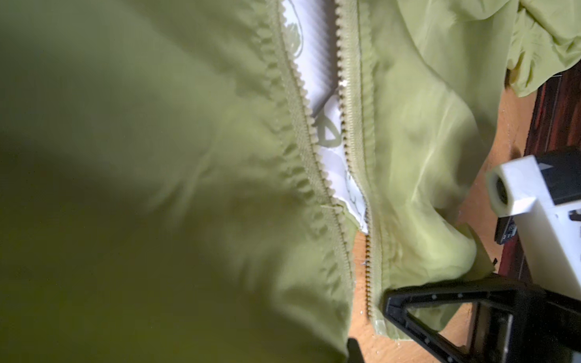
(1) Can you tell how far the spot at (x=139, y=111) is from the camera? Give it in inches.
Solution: 3.5
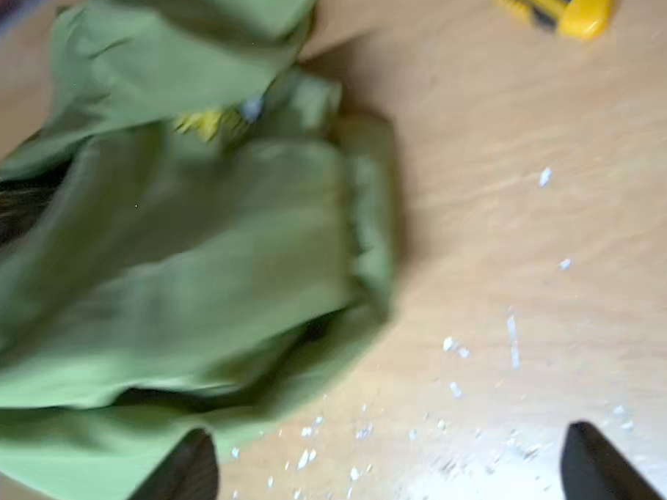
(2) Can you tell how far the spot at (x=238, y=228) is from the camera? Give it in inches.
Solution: 10.6
